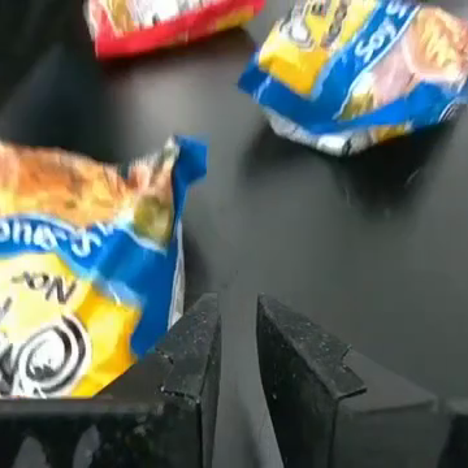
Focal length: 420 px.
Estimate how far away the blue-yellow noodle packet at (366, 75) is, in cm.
19.9
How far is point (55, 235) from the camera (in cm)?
14.2
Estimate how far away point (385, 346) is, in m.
0.149
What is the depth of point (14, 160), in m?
0.165
